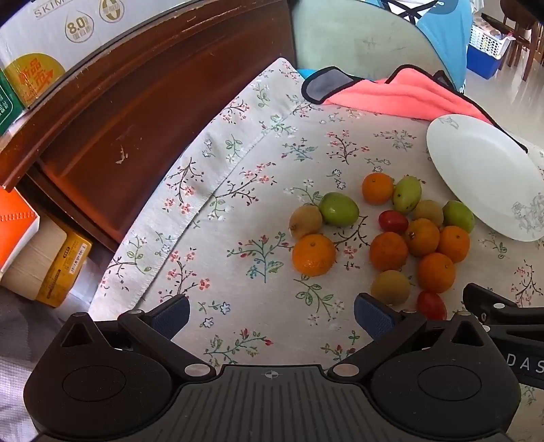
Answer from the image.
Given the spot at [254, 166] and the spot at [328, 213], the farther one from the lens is the spot at [254, 166].
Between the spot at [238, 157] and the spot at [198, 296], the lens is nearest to the spot at [198, 296].
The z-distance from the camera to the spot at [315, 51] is 15.0 inches.
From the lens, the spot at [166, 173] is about 10.1 inches away.
